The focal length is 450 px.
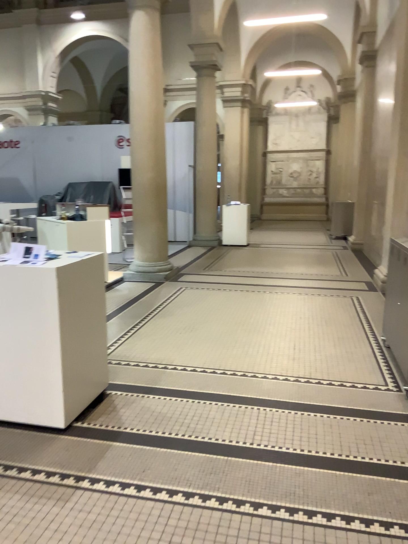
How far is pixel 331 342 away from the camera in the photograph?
13.6ft

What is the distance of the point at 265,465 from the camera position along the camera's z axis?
2346 mm

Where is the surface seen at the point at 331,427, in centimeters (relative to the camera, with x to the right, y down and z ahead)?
(77, 97, 272)

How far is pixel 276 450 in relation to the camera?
97.4 inches

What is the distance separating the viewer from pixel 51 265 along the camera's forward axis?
2562 millimetres

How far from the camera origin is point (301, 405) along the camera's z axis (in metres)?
2.99

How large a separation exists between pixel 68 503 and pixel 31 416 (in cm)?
84

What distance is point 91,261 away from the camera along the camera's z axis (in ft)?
9.27

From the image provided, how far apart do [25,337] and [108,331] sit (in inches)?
67.6

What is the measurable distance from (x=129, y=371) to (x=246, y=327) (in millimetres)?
1473

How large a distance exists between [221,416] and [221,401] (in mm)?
206

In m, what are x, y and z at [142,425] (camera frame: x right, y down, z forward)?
(-0.37, 0.96, 2.73)

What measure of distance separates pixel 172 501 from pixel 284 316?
120 inches

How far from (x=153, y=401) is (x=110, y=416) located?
32cm

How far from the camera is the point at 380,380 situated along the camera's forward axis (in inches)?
132

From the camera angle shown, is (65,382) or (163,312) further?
(163,312)

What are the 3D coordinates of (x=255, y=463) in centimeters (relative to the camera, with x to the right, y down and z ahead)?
(27, 103, 236)

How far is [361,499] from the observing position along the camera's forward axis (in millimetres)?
2088

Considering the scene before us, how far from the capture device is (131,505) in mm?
2051
